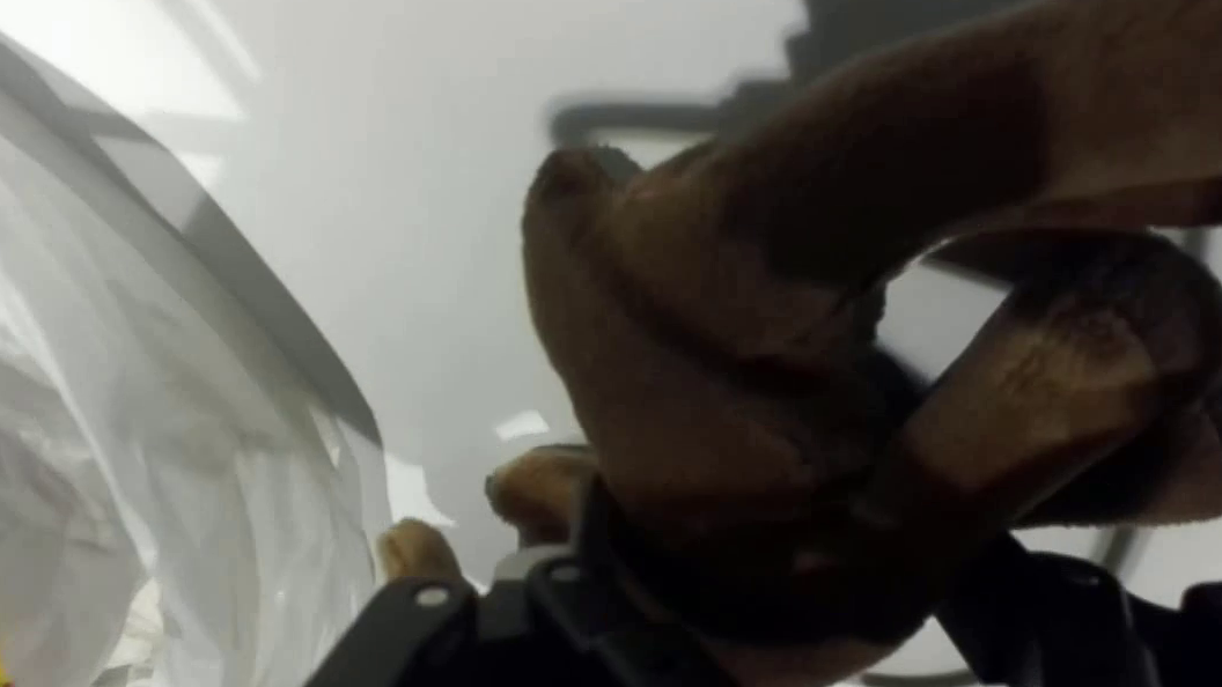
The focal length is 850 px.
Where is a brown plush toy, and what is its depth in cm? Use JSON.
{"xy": [1124, 109], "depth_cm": 9.1}
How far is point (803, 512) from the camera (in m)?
0.127
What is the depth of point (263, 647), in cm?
21.0
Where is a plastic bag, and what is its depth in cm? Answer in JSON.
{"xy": [122, 436], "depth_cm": 16.0}
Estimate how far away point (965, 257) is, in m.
0.156
